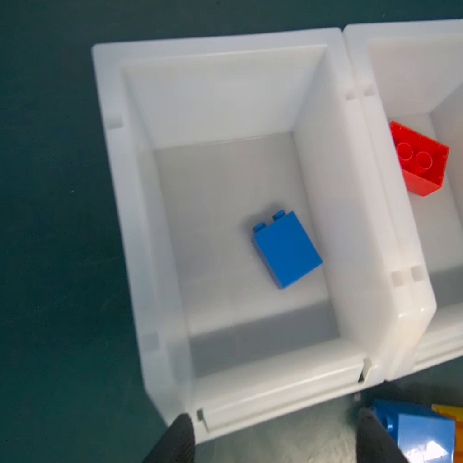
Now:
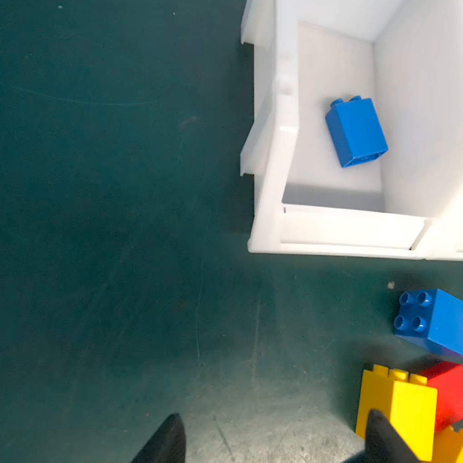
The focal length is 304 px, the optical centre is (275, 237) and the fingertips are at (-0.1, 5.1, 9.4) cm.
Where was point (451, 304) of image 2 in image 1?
[416, 429]
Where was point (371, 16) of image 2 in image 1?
[278, 116]
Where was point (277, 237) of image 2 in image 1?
[202, 432]
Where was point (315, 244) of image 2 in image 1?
[247, 418]
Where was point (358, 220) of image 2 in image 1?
[287, 389]
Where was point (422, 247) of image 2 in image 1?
[371, 378]
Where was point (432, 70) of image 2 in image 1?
[340, 191]
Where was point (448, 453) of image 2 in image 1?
out of view
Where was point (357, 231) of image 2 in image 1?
[290, 395]
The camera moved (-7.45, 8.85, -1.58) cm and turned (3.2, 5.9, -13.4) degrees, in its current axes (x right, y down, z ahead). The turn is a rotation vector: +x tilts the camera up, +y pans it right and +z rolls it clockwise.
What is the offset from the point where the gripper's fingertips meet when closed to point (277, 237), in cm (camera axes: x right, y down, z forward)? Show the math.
Same point in image 1: (202, 432)
Lens distortion: small
With the camera's turn undone = (202, 432) rotated by (-3.2, -5.9, 13.4) degrees = (115, 437)
Shift in y = 437 - 237 = 200 px
Pixels from centre = 437 - 237 = 200 px
Depth = (focal length * move down - pixels from centre * move ahead) / shift = (304 * 8.85 - 200 * (-1.58)) / 200 = (2690.4 - (-316)) / 200 = 3006.4 / 200 = 15.0 cm
Right of the camera = (x - centre x) * depth / focal length = (277 - 275) * 15.0 / 304 = 0.1 cm
Down from the camera = (y - centre y) * depth / focal length = (237 - 237) * 15.0 / 304 = 0.0 cm
Offset = (right, down, depth) - fingertips = (0.1, 0.0, 15.0) - (-0.1, 5.1, 9.4) = (0.2, -5.1, 5.6) cm
Would closing now pinch that exact spot? no
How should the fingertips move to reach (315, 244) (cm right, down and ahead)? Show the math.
Same point in image 1: (247, 418)
Lens distortion: small
With the camera's turn undone = (247, 418) rotated by (-3.2, -5.9, 13.4) degrees = (168, 430)
Shift in y = 430 - 244 = 186 px
Pixels from centre = 430 - 237 = 193 px
Depth = (focal length * move down - pixels from centre * move ahead) / shift = (304 * 8.85 - 193 * (-1.58)) / 186 = (2690.4 - (-304.94)) / 186 = 2995.34 / 186 = 16.1 cm
Right of the camera = (x - centre x) * depth / focal length = (315 - 275) * 16.1 / 304 = 2.1 cm
Down from the camera = (y - centre y) * depth / focal length = (244 - 237) * 16.1 / 304 = 0.4 cm
Offset = (right, down, depth) - fingertips = (2.1, 0.4, 16.1) - (-0.1, 5.1, 9.4) = (2.2, -4.7, 6.7) cm
Would closing now pinch that exact spot? no
